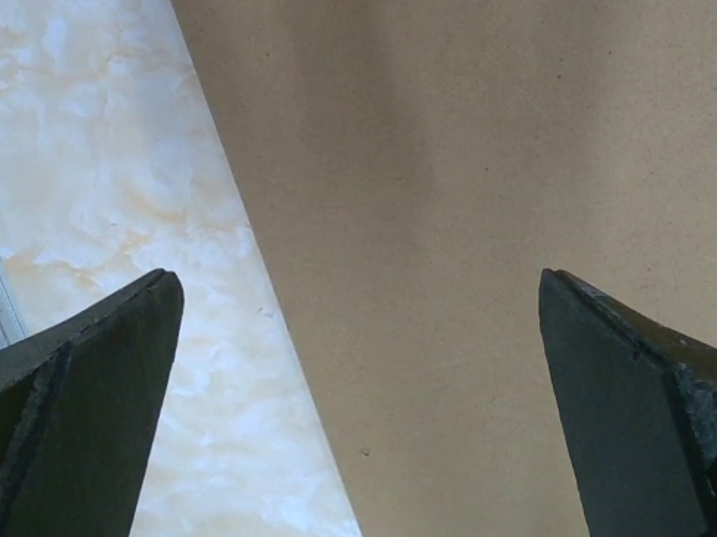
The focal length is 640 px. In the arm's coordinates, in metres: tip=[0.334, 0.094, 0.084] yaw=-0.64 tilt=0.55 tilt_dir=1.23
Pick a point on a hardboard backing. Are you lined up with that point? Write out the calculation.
Hardboard backing: pixel (593, 58)
Where the gripper would land: (393, 190)
Offset right in the picture ≈ 0.058 m
Offset up in the picture ≈ 0.044 m
Picture right, in the arm's axes = (cos(yaw), sin(yaw)) = (cos(-0.64), sin(-0.64)) = (0.802, -0.597)
Picture up, in the arm's axes = (-sin(yaw), cos(yaw)) = (0.597, 0.802)
Move = offset right · picture right + offset up · picture up = 0.058 · (0.802, -0.597) + 0.044 · (0.597, 0.802) = (0.073, 0.001) m
New position = tip + move = (0.334, 0.094) + (0.073, 0.001) = (0.407, 0.095) m
Length of the move = √(0.073² + 0.001²) = 0.073 m
Lined up (within 0.02 m)? 0.073 ≥ 0.02, so no
